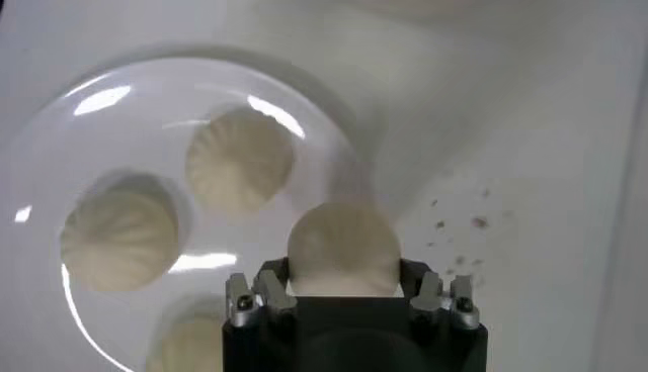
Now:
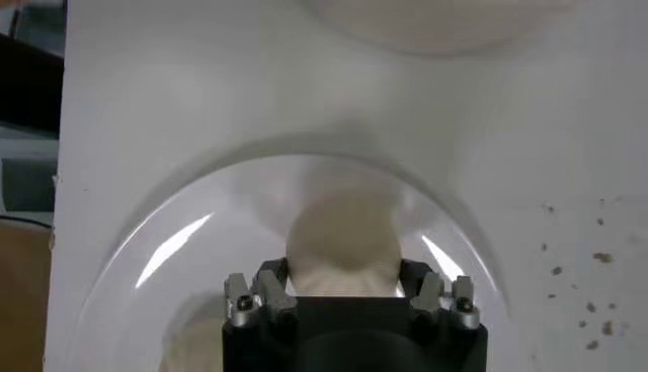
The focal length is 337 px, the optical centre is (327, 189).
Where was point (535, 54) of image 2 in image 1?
[469, 35]
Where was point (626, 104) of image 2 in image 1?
[532, 99]
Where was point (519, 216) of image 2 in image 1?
[420, 171]
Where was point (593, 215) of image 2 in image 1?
[481, 185]
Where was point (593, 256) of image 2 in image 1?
[472, 218]
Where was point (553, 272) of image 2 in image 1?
[436, 224]
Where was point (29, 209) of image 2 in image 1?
out of view
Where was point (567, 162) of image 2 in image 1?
[472, 135]
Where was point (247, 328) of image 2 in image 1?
on the gripper
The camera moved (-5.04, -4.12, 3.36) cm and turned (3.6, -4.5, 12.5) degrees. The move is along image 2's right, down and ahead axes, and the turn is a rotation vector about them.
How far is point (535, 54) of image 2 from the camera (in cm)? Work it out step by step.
In image 1: (469, 35)
Lens distortion: small
Corrected for the turn = (469, 35) rotated by (-3.6, 4.5, -12.5) degrees = (461, 26)
Parallax in x = 461 − 535 = -74 px
Pixels from centre = 461 − 327 = 134 px
Depth = (focal length × move right − pixels from centre × move ahead) / parallax = (337 × (-5.04) − 134 × 3.36) / (-74) = (-1698.48 − 450.24) / (-74) = -2148.72 / (-74) = 29.0 cm
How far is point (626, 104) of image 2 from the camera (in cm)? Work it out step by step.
In image 1: (532, 99)
Lens distortion: small
Corrected for the turn = (532, 99) rotated by (-3.6, 4.5, -12.5) degrees = (542, 71)
Parallax in x = 542 − 626 = -84 px
Pixels from centre = 542 − 327 = 215 px
Depth = (focal length × move right − pixels from centre × move ahead) / parallax = (337 × (-5.04) − 215 × 3.36) / (-84) = (-1698.48 − 722.4) / (-84) = -2420.88 / (-84) = 28.8 cm
